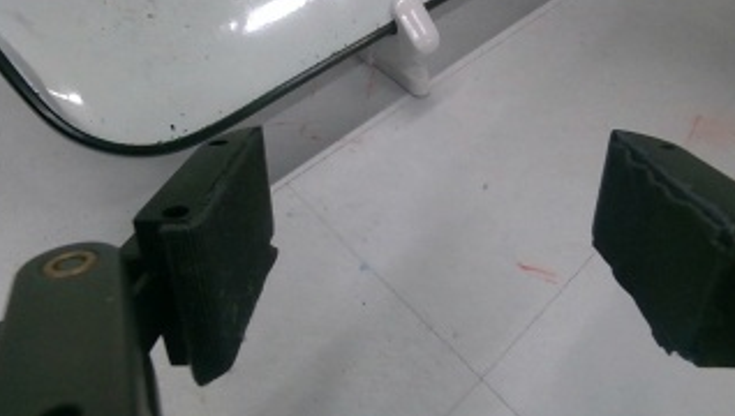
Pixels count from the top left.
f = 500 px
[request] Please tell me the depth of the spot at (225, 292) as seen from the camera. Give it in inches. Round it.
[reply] 3 inches from the camera.
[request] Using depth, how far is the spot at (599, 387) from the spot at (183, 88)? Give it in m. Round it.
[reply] About 0.15 meters apart.
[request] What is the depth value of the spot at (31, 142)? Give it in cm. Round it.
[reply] 19 centimeters from the camera.
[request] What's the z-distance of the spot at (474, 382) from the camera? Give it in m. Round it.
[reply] Roughly 0.14 meters from the viewpoint.
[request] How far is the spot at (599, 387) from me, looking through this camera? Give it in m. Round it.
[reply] The spot at (599, 387) sits about 0.14 meters away.
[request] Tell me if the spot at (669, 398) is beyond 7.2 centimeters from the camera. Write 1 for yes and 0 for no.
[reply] 1
